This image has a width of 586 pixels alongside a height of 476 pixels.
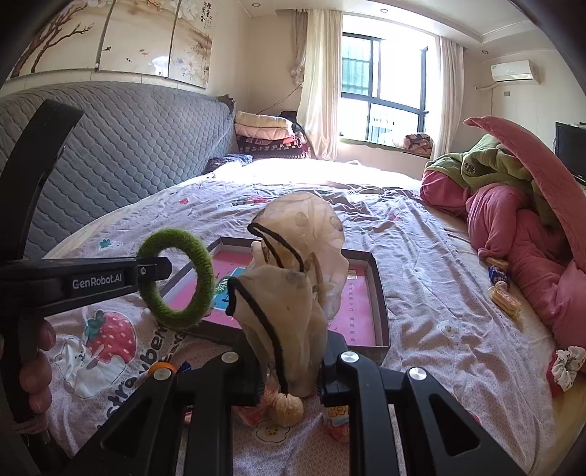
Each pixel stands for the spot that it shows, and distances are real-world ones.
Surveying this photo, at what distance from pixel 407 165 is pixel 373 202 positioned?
2379 millimetres

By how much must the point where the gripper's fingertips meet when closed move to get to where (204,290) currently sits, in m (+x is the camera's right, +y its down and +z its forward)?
(-0.066, -0.011, 0.032)

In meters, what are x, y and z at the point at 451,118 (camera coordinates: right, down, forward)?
(2.036, -1.750, 1.905)

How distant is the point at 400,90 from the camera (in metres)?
2.486

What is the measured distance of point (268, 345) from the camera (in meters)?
0.082

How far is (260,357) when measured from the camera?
0.085 m

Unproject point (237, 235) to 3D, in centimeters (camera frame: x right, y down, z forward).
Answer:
(-12.3, -4.8, 51.4)

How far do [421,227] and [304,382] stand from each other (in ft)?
2.103

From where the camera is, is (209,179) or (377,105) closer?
(209,179)

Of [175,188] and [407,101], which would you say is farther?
[407,101]

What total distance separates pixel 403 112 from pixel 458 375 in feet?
12.484

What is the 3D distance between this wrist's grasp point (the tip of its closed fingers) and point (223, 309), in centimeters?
19.5

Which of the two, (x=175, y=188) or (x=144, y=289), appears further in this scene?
(x=175, y=188)

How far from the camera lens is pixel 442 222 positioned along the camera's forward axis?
66.6cm

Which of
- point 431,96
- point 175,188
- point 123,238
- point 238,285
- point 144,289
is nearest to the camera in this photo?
point 238,285

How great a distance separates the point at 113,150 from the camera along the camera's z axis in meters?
0.589

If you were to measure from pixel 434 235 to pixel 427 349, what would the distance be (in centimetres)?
37.5

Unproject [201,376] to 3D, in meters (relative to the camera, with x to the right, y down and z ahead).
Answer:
(-0.032, 0.043, 0.068)

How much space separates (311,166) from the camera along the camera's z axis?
1.294 metres

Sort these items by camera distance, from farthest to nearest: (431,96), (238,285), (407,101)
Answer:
(407,101) → (431,96) → (238,285)

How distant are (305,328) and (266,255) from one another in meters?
0.037

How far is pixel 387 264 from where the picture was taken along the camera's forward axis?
1.363 ft

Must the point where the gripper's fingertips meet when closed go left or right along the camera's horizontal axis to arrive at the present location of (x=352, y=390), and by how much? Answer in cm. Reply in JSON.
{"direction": "right", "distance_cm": 2.1}

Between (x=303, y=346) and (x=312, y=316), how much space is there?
0.012m

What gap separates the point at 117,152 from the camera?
1.994ft

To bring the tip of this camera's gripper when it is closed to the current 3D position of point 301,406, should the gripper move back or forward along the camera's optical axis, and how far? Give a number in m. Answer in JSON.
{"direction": "forward", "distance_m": 0.040}

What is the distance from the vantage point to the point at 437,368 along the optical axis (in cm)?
20.8
